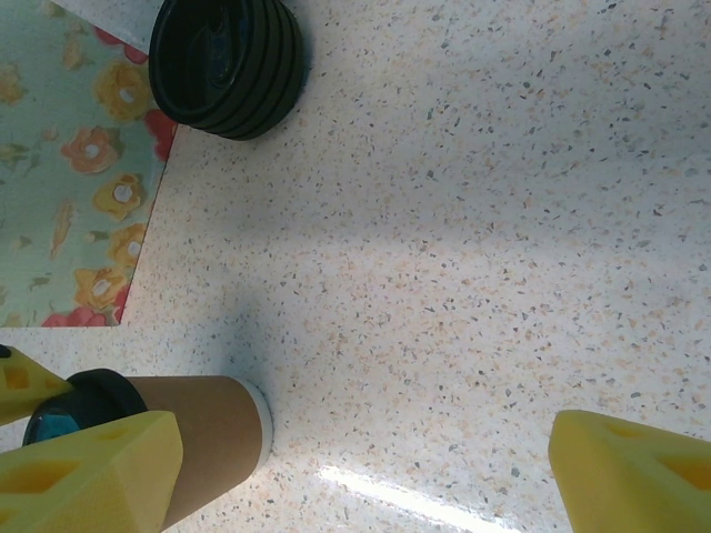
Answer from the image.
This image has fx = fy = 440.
camera-to-point (147, 237) distance = 34.9 cm
point (503, 468) distance from viewpoint = 19.0 cm
more distant of point (374, 243) / point (672, 187) = point (374, 243)
point (33, 293) range from camera = 30.3 cm
